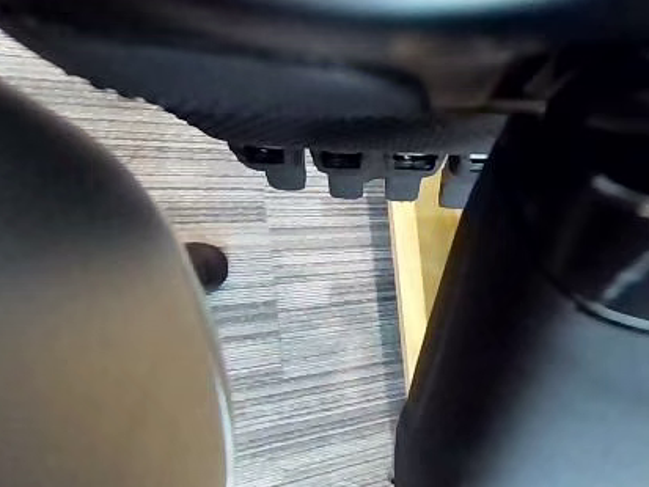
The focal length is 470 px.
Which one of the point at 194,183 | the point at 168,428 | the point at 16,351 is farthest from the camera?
the point at 194,183

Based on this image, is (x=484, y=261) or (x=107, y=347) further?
(x=107, y=347)

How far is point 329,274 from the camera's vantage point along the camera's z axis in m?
0.58

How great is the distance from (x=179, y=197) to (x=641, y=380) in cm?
53.5

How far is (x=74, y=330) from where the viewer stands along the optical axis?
3.02 inches

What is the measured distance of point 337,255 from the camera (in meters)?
0.59

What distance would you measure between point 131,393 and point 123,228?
3.0 centimetres

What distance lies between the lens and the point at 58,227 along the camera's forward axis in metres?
0.08

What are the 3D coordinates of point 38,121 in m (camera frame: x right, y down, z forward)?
(-0.047, -0.020, 0.085)

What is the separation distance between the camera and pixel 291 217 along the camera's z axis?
0.57 metres

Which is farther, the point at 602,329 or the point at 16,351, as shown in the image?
the point at 16,351

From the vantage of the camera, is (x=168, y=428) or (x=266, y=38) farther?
(x=168, y=428)

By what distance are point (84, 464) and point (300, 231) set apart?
0.51 meters

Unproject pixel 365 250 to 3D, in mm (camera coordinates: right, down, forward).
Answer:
(53, 9, 601)

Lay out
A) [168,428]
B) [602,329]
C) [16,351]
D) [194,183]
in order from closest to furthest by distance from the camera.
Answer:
[602,329] → [16,351] → [168,428] → [194,183]

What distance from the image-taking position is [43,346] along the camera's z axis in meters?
0.07

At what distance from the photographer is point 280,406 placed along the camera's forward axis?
1.821 feet

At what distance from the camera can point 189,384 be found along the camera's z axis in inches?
3.92

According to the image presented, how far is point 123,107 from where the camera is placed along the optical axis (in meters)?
0.52

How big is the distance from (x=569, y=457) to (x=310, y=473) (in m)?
0.58

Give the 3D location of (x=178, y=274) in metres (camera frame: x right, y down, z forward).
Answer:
(-0.032, 0.007, 0.108)

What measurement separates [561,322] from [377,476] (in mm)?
623
